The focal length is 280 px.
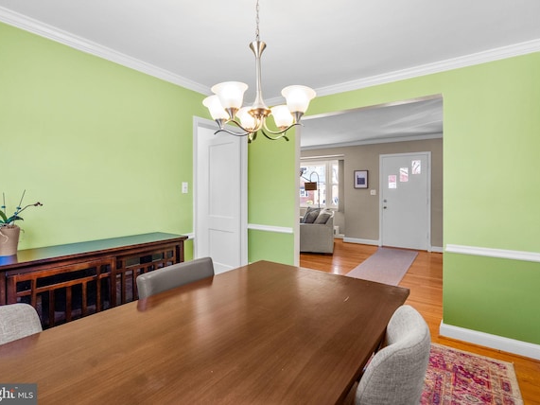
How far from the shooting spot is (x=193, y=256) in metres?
3.05

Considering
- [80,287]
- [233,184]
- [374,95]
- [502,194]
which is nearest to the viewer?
[80,287]

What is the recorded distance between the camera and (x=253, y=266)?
1.88 metres

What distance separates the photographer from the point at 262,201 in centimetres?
359

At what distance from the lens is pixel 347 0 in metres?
1.68

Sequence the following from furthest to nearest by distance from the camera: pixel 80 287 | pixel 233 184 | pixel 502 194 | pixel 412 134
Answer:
pixel 412 134
pixel 233 184
pixel 502 194
pixel 80 287

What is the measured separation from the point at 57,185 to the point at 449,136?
319 cm

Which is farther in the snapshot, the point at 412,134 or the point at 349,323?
the point at 412,134

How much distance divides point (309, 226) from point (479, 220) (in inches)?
133

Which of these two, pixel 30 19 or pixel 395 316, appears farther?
pixel 30 19

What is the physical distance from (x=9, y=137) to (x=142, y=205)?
1.02 metres

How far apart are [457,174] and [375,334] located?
2013 millimetres

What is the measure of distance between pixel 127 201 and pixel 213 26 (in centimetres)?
158

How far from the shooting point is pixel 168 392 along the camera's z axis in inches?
27.6

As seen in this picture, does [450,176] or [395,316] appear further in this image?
[450,176]

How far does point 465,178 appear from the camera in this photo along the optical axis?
238cm

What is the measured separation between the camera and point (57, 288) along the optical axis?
1.71m

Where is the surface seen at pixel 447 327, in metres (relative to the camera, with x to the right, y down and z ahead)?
(1.55, 1.09, 2.44)

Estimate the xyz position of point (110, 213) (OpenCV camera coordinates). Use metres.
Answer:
(-1.34, 0.09, 2.39)

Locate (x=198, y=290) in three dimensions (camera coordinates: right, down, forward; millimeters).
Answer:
(-359, 443, 1419)

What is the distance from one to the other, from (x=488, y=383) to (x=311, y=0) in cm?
266

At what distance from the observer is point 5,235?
1.68 meters

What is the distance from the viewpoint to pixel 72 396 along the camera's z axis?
0.68 metres
